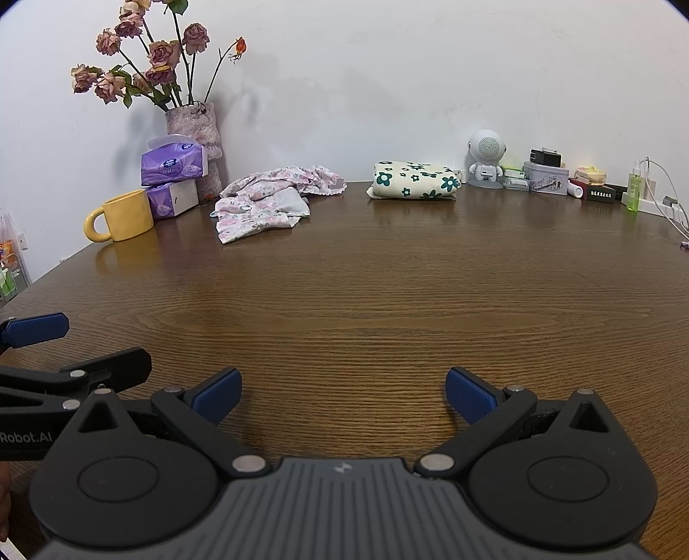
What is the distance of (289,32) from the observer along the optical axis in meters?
0.571

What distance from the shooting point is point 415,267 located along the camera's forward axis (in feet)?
0.980

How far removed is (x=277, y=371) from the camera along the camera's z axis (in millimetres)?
188

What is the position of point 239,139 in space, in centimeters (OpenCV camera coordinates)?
(-26.5, -38.9, 71.9)

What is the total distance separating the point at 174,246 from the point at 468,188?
0.559 metres

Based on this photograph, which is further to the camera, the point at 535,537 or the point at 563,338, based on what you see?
the point at 563,338

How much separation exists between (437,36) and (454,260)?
60.7cm

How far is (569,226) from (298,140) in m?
0.611

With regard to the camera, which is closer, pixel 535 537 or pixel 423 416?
pixel 535 537

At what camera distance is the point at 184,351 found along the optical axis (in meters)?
0.207

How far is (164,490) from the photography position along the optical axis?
0.042 meters

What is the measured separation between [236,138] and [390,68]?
1.355ft

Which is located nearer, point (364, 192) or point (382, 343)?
point (382, 343)

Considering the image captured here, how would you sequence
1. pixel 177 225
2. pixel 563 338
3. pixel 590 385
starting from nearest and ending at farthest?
pixel 590 385 < pixel 563 338 < pixel 177 225

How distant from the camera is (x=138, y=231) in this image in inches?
19.83

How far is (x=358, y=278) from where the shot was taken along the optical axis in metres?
0.285

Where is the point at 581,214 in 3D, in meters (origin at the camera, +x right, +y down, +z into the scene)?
(0.431, -0.143, 0.455)

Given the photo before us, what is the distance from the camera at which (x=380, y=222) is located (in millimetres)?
429

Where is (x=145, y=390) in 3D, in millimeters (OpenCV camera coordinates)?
(-122, 59, 164)

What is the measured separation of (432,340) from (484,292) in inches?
3.17

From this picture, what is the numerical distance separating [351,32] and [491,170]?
1.495 feet

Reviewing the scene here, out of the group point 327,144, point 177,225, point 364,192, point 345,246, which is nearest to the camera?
point 345,246

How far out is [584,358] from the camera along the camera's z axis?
16.5cm
